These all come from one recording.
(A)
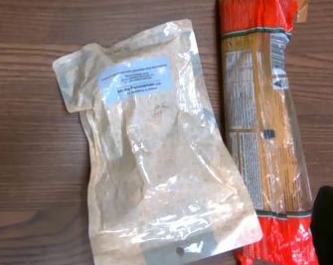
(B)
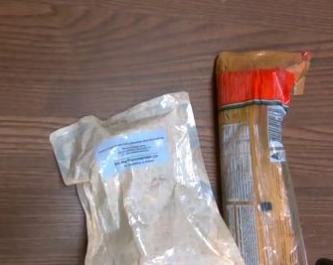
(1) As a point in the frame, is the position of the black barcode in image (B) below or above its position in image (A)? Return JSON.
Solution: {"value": "below"}
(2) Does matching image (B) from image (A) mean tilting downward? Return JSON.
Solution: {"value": "no"}
